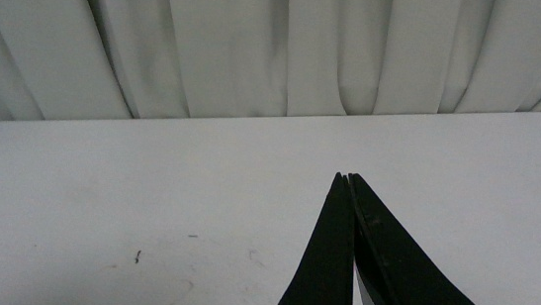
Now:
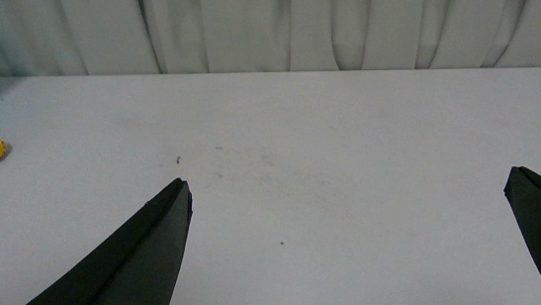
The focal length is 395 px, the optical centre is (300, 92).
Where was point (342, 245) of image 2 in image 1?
hidden
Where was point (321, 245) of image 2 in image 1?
hidden
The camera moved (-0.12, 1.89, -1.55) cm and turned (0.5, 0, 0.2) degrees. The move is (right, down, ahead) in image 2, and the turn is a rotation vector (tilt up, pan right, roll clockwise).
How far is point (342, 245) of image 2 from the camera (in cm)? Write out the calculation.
Same point in image 1: hidden, so can't triangulate
Estimated depth ≈ 37.8 cm
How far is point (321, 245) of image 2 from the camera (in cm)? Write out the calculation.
Same point in image 1: hidden, so can't triangulate
Estimated depth ≈ 37.8 cm
